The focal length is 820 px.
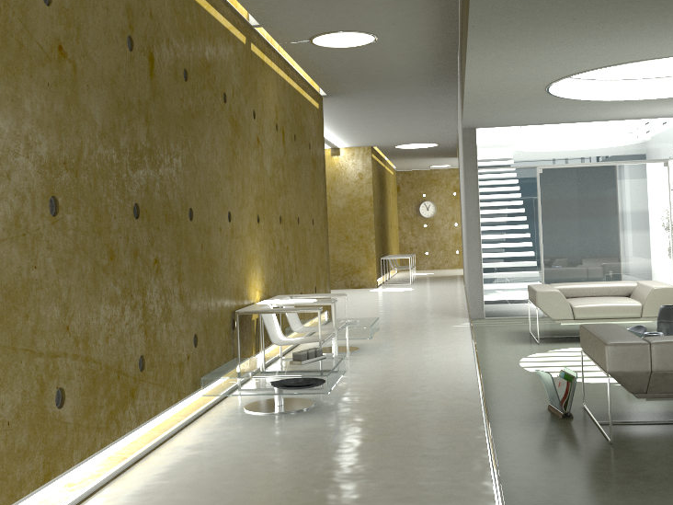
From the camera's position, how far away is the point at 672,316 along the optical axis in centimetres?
703

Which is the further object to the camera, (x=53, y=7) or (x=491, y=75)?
(x=491, y=75)

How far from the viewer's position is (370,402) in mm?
6144

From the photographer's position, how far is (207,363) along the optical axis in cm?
612

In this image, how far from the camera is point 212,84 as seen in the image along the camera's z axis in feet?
21.3

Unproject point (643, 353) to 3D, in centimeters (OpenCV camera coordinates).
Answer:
(174, 57, 461)

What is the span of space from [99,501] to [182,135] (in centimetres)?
261

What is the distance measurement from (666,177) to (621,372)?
23.8ft

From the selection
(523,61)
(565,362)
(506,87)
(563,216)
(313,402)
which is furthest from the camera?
(563,216)

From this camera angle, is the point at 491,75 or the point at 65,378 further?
the point at 491,75

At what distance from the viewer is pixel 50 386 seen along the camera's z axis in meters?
3.80

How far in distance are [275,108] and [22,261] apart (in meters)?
5.45

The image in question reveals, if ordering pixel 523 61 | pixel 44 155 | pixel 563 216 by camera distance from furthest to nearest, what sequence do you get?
pixel 563 216
pixel 523 61
pixel 44 155

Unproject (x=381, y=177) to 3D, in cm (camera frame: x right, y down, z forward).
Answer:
(116, -194, 2111)

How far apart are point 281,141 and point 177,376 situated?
411 centimetres

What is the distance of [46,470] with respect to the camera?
3.75 m

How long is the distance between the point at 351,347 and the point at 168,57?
178 inches

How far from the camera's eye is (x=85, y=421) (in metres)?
4.15

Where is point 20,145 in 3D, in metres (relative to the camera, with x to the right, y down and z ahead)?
(-1.38, -0.47, 3.59)

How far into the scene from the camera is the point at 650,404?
18.5 feet

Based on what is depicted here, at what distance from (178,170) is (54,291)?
193cm

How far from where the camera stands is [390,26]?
7.96 m

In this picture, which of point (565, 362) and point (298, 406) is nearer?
point (298, 406)
